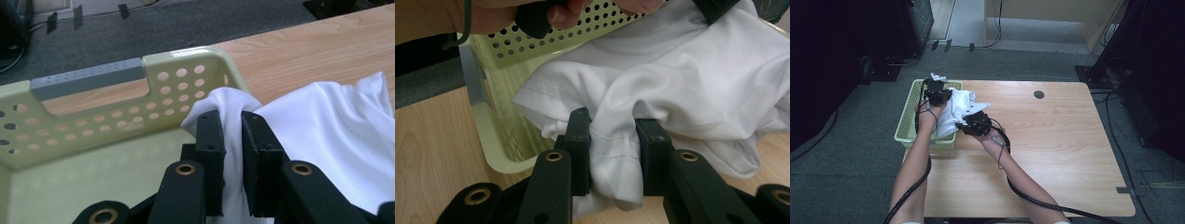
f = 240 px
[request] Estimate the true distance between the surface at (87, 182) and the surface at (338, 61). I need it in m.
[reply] 0.32 m
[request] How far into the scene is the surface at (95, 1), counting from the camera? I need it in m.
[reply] 1.51 m
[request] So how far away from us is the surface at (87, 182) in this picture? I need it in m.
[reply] 0.22 m
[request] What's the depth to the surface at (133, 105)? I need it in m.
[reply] 0.21 m
